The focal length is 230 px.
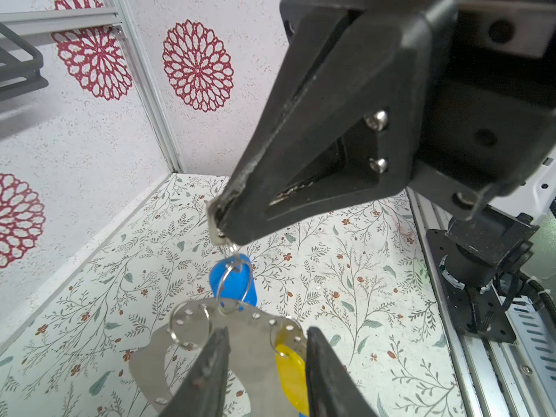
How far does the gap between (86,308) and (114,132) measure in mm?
416

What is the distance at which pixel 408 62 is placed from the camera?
0.208 ft

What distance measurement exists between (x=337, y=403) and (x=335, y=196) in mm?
65

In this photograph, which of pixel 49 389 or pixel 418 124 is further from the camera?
pixel 49 389

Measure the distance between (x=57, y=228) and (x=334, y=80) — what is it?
66.4 centimetres

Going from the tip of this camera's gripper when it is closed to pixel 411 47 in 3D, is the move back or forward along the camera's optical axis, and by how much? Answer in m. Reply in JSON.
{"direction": "back", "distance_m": 0.033}

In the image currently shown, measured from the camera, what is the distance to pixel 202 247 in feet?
1.708

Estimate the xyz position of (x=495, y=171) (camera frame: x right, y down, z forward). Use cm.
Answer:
(7.1, -1.2, 8.1)

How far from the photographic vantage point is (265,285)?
442 mm

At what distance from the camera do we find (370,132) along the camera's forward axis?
3.24 inches

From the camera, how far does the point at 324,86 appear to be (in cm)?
7.3

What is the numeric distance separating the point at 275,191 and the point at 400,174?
5.2 centimetres

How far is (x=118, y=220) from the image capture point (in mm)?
618

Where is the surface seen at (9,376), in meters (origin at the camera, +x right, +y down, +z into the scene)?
(-0.430, 0.254, 0.350)

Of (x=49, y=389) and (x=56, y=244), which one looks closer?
(x=49, y=389)

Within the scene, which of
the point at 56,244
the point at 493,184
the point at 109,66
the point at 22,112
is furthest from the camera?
the point at 109,66

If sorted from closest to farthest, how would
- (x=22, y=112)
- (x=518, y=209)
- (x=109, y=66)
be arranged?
(x=518, y=209), (x=22, y=112), (x=109, y=66)

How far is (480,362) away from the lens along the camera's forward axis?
0.332 meters

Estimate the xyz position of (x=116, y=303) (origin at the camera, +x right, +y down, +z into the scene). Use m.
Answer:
(-0.310, 0.171, 0.434)

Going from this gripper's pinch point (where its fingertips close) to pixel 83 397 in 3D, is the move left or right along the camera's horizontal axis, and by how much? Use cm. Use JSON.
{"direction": "left", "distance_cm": 27.7}

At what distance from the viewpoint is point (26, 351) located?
0.377 meters

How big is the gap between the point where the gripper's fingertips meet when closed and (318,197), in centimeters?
5.9

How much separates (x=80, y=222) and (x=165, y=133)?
0.350m

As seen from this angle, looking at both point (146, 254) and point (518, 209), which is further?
point (146, 254)

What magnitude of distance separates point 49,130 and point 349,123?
64.9 centimetres

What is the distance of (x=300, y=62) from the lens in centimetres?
8.2

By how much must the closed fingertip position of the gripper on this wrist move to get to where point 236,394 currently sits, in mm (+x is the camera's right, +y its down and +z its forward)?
(-51, 190, 226)
